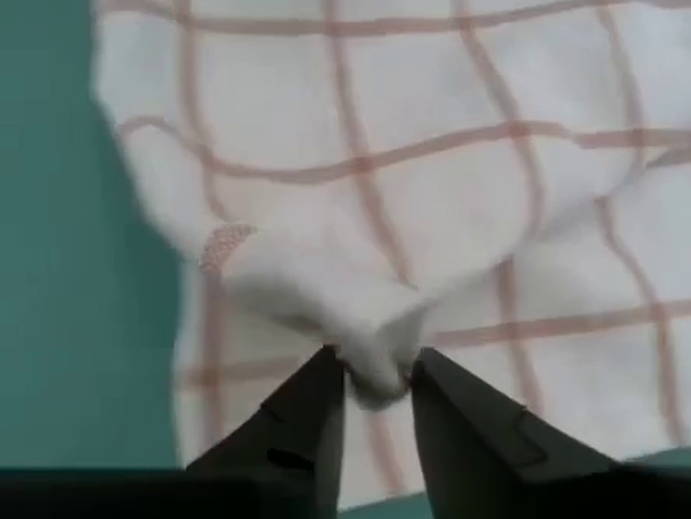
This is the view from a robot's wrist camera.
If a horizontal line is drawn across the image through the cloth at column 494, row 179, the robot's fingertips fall below it.
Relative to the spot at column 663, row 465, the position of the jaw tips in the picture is higher.
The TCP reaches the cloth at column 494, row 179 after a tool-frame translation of 5.1 centimetres to the right, 2.6 centimetres up and 9.3 centimetres forward.
